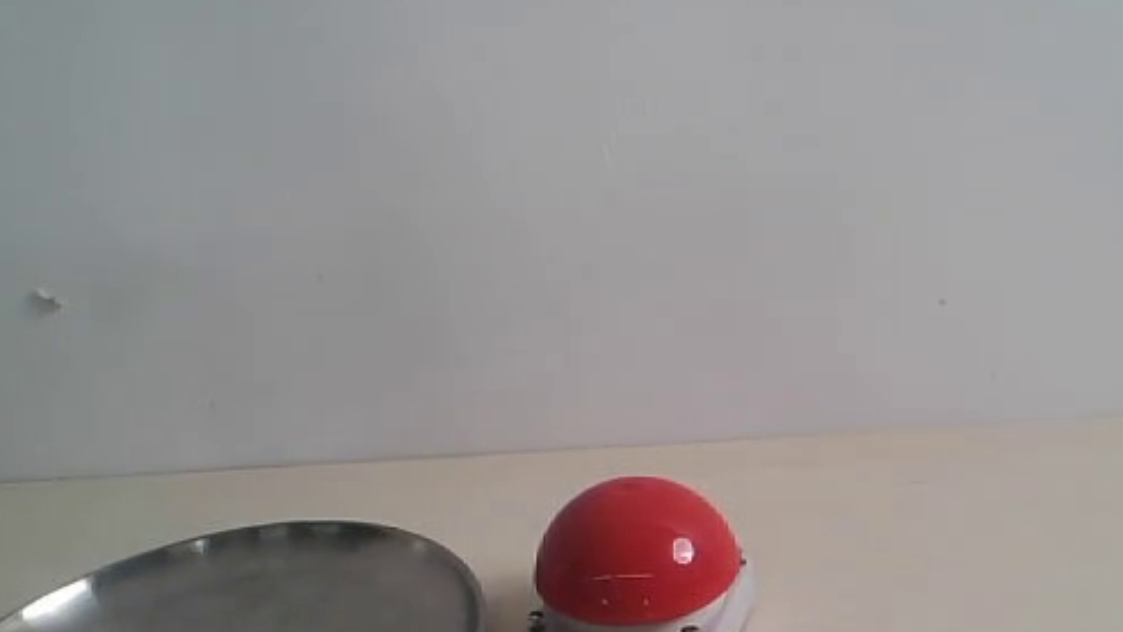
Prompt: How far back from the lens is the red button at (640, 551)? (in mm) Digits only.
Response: 465

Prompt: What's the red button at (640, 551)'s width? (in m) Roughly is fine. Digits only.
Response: 0.09

